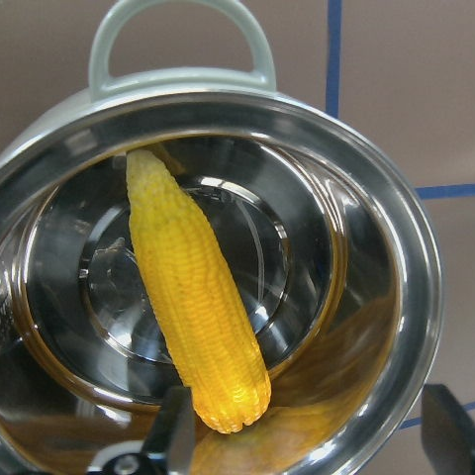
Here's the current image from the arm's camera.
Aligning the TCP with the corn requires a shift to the left.
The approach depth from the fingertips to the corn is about 8.3 centimetres.
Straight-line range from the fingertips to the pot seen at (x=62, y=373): 17.4 centimetres.
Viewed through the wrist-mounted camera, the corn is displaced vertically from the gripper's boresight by 2.7 centimetres up.
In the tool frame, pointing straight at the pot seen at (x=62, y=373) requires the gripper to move down.
